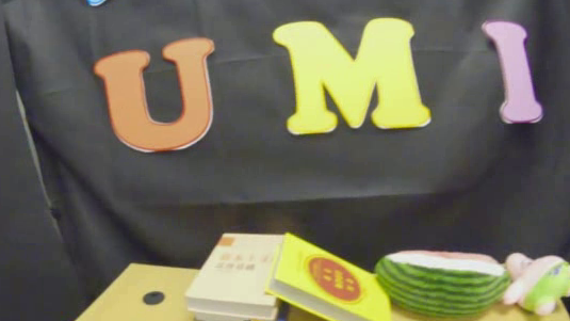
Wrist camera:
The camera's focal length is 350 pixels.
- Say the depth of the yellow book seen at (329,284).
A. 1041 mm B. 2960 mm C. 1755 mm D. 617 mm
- D.
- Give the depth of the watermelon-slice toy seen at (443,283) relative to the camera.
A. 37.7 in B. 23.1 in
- B.
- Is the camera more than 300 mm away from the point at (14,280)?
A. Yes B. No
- A.
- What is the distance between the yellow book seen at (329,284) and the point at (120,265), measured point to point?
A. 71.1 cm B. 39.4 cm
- A.
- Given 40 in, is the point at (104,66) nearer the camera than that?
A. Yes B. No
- A.
